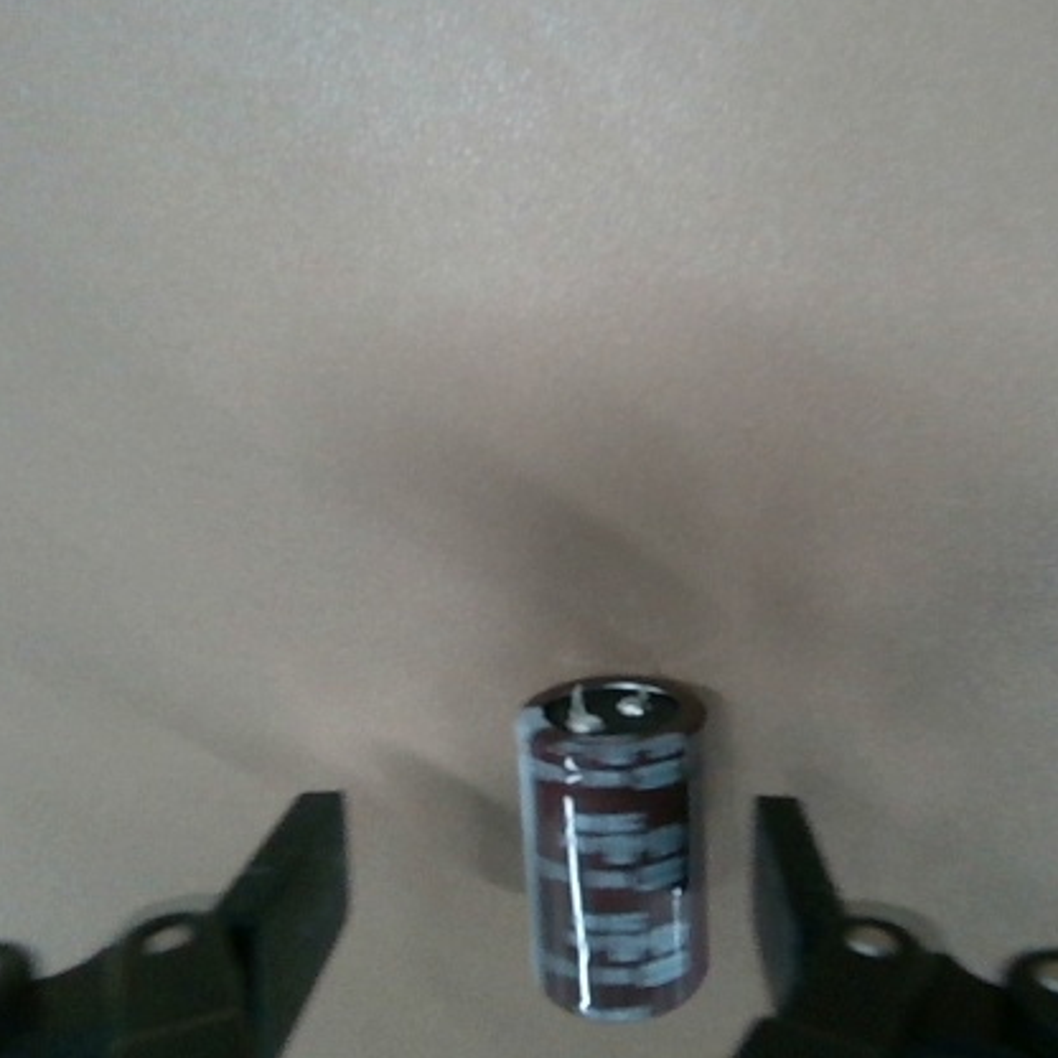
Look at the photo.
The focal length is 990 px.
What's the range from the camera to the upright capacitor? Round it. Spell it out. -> six inches
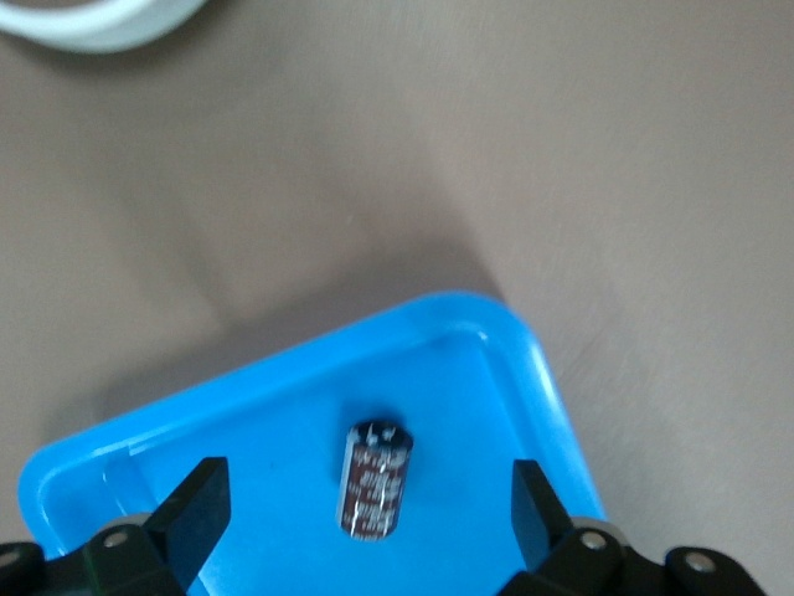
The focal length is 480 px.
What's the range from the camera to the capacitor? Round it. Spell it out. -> eight inches
